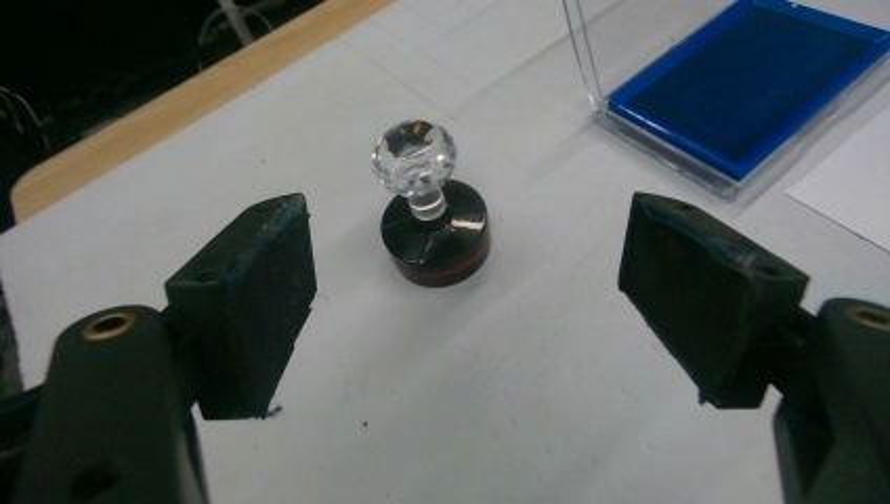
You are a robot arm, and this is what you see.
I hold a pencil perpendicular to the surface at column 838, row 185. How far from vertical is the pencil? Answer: 1°
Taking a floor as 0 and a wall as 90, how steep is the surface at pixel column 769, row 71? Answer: 1°
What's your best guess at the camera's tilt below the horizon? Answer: 56°
